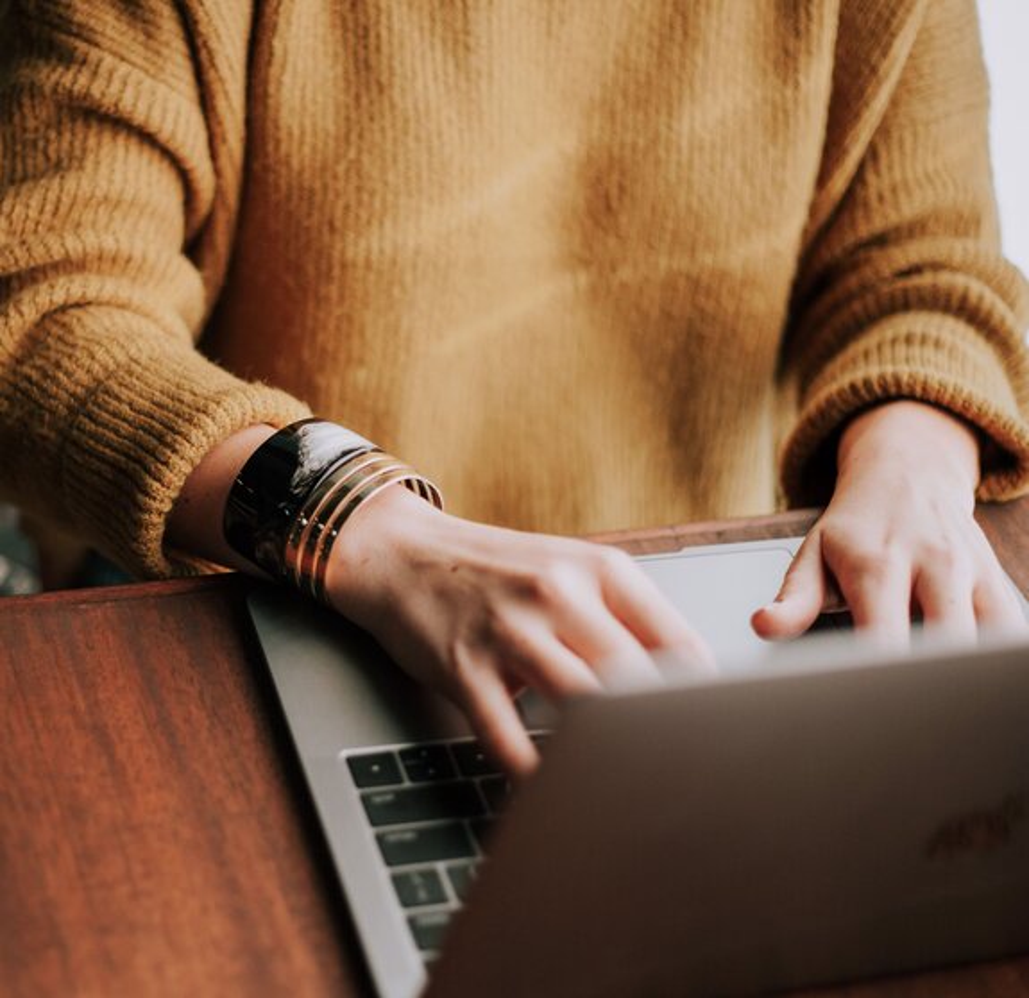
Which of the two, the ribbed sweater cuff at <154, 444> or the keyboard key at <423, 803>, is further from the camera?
the ribbed sweater cuff
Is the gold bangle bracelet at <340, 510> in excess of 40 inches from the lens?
no
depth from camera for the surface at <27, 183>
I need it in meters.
around 0.928 meters
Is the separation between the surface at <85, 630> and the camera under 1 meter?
yes
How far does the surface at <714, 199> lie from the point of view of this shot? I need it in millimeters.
around 1107 millimeters
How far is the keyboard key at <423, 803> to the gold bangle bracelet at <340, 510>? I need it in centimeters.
around 15.8 centimeters
